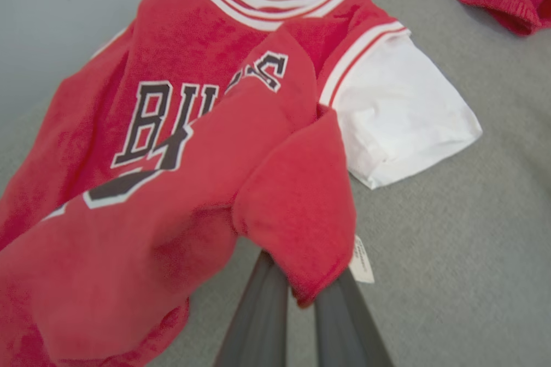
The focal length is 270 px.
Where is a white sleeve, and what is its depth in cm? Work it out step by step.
Position in the image: (406, 119)
Edge pixels: (353, 64), (430, 166)
Apparent span = √((430 − 353)² + (166 − 64)²) = 128 px
Real span ≈ 9.7 cm
Distance from the camera = focal length × real span / apparent span = 270 × 9.7 / 128 = 20.5 cm
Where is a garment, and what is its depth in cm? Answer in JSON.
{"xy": [533, 1], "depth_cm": 24.5}
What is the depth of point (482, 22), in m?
0.272
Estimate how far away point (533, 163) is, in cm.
22.3
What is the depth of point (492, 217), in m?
0.204
